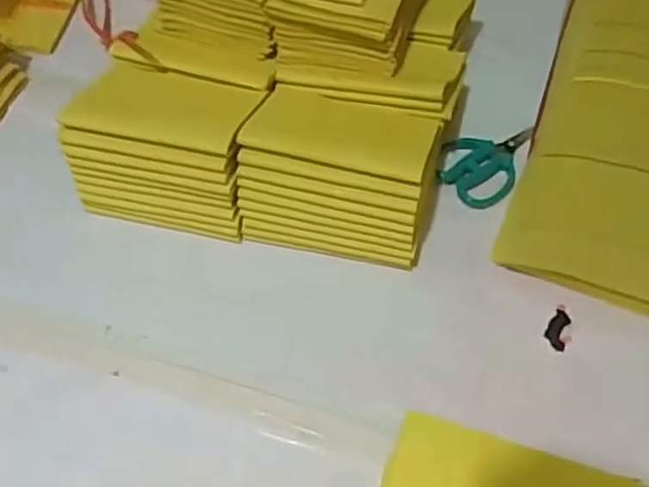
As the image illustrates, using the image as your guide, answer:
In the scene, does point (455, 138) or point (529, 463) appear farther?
point (455, 138)

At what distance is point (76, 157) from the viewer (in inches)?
24.40

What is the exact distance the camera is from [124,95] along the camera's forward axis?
25.21 inches

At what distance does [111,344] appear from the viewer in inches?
23.19

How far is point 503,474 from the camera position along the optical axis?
413mm

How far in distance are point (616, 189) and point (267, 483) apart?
0.392 metres

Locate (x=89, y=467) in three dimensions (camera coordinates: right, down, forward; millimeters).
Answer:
(-193, 185, 561)

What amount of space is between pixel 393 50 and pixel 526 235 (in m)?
0.209

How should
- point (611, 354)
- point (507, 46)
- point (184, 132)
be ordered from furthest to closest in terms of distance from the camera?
1. point (507, 46)
2. point (184, 132)
3. point (611, 354)

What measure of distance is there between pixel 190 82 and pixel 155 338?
25.5 centimetres

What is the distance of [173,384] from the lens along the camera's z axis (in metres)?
0.602

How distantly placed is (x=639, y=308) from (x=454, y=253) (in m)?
0.163

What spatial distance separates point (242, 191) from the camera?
0.607 meters

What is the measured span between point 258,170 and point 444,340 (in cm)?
21.8

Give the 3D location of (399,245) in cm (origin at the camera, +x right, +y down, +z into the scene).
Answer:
(6.5, 0.2, 58.7)

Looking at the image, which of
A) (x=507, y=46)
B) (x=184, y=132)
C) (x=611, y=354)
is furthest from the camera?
(x=507, y=46)

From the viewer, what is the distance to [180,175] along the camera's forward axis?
65.9 cm

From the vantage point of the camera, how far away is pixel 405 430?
0.431 metres

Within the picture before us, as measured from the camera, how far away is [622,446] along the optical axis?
51.7cm

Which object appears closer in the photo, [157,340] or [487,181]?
[157,340]

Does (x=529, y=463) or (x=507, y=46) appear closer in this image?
(x=529, y=463)

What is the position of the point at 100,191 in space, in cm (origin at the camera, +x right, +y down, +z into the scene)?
(-20.9, -4.9, 63.6)

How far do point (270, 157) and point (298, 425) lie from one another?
23.5 centimetres
